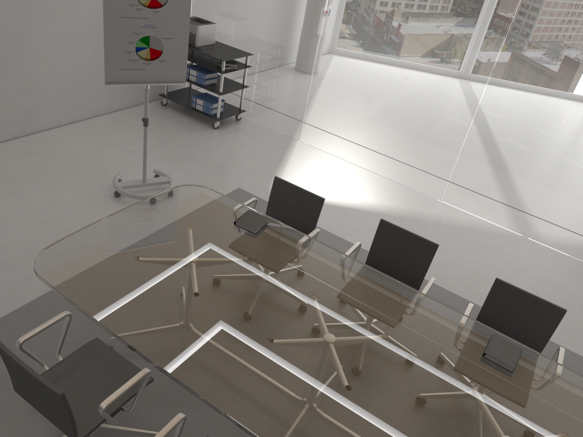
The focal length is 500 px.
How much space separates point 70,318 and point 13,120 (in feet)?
11.0

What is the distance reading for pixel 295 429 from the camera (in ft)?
6.73

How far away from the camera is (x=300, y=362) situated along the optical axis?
2.35 m

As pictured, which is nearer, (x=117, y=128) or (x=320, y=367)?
(x=320, y=367)

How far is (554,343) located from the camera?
3904 millimetres

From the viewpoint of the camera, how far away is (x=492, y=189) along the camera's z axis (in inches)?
206

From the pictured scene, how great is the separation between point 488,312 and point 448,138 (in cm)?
259

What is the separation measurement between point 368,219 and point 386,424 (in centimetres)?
299

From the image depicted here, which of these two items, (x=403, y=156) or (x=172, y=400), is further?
(x=403, y=156)

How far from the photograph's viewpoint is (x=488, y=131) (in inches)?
198

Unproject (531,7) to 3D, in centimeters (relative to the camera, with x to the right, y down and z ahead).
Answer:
(211, -186, 444)

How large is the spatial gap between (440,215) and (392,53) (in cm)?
177

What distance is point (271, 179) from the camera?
5.32m

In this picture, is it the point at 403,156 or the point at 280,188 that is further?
the point at 403,156

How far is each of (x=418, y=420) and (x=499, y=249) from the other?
125 inches

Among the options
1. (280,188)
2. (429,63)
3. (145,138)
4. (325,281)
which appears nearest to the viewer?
(325,281)

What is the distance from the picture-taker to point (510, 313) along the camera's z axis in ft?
10.1

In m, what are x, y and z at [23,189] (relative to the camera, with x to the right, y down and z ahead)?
(-2.32, -0.25, 4.37)

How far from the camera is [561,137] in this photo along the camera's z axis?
186 inches

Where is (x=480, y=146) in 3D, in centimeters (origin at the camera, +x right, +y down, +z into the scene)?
(192, -73, 513)

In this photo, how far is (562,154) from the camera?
476 centimetres

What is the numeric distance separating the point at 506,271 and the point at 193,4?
4832 mm

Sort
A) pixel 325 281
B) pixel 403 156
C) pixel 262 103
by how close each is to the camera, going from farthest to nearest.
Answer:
pixel 262 103
pixel 403 156
pixel 325 281
